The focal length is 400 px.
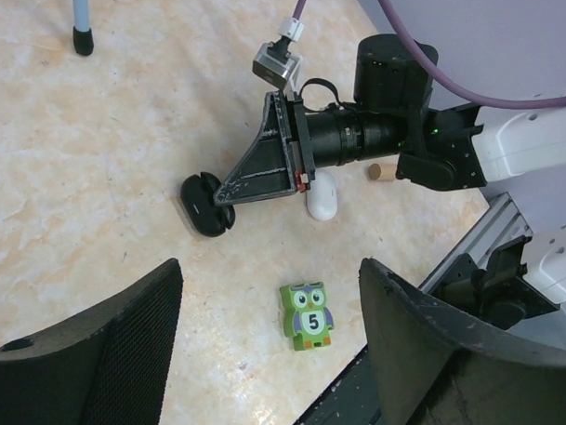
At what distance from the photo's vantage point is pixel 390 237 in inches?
22.26

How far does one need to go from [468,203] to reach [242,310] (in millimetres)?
473

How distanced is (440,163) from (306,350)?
239mm

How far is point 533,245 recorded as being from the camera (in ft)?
1.49

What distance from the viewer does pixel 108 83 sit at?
42.0 centimetres

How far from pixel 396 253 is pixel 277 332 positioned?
222 millimetres

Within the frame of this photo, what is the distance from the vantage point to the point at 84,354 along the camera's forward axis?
0.07 meters

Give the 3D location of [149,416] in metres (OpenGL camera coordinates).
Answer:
(-0.036, -0.055, -0.106)

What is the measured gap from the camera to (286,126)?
1.281 ft

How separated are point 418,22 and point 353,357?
0.59 metres

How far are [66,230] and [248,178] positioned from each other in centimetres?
17.3

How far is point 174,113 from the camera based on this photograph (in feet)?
1.48

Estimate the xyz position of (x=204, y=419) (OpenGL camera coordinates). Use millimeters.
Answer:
(-71, -188, -359)

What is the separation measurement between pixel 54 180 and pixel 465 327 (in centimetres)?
37.3

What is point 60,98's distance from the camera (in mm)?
388

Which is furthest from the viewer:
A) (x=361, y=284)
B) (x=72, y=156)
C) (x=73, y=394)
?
(x=72, y=156)

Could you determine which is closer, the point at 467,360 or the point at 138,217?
the point at 467,360

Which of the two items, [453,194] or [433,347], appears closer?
[433,347]

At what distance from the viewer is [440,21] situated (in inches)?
27.73

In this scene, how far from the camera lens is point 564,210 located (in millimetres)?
715

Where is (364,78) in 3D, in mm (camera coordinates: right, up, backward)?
(75, 123, -372)

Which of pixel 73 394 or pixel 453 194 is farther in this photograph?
pixel 453 194

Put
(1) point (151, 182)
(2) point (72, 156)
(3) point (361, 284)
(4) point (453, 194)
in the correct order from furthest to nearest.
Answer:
(4) point (453, 194), (1) point (151, 182), (2) point (72, 156), (3) point (361, 284)
